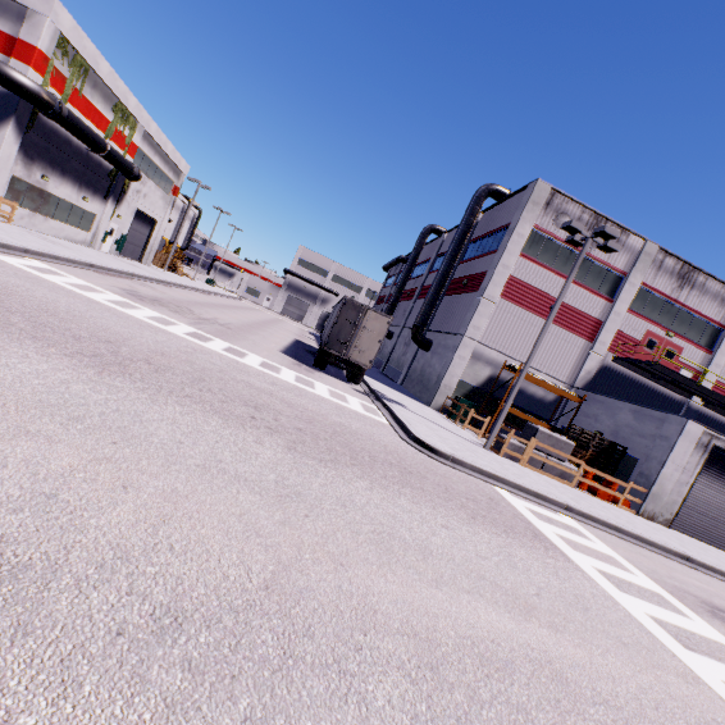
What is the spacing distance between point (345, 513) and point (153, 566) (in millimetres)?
3068

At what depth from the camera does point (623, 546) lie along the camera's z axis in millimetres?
12405

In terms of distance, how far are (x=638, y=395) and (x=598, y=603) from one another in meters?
25.0

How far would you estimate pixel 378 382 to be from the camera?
88.5 ft

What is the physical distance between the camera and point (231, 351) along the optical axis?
14.8 metres

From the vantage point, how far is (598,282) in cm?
2639

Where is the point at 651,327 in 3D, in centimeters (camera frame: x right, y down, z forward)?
(1843, -222, 2711)

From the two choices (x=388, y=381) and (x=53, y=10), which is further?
(x=388, y=381)

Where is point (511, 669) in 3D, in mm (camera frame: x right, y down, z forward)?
(1487, 3077, 4112)

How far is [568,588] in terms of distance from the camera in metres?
6.99

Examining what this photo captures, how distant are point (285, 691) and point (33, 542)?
2.13 metres

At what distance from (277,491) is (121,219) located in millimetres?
36443

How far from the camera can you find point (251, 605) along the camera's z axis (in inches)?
131

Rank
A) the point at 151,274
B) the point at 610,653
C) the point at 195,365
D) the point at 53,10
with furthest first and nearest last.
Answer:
the point at 151,274
the point at 53,10
the point at 195,365
the point at 610,653

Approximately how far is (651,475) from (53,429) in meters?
22.6

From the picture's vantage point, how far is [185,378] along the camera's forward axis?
8844 mm

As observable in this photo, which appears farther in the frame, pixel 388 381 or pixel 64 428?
pixel 388 381

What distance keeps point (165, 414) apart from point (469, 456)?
34.4 feet

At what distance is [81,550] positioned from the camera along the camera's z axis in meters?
3.06

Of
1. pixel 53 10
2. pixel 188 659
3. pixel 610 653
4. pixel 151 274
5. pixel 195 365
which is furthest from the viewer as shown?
pixel 151 274

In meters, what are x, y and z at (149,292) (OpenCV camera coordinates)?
(-11.25, -3.66, 21.18)

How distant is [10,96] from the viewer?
19.5 m

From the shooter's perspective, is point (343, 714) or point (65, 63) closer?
point (343, 714)
